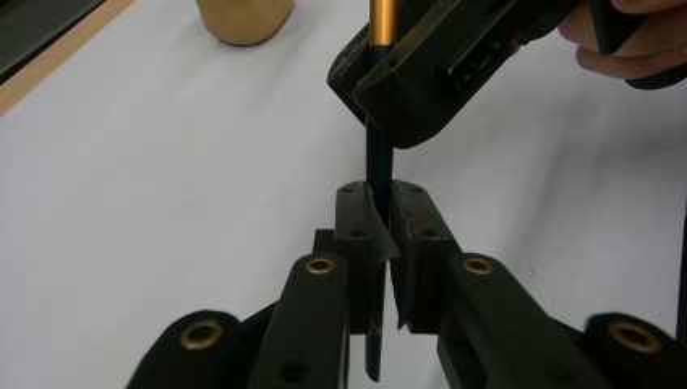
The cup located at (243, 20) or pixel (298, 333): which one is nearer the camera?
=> The nearer one is pixel (298, 333).
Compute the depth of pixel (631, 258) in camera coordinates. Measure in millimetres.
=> Pixel (631, 258) sits about 164 millimetres away.
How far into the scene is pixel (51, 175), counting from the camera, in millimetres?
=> The camera is 266 millimetres from pixel (51, 175).
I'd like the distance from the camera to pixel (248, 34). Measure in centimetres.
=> That's 28.9 centimetres.
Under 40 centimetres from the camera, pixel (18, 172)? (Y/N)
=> Y
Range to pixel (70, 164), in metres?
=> Maybe 0.268 metres.
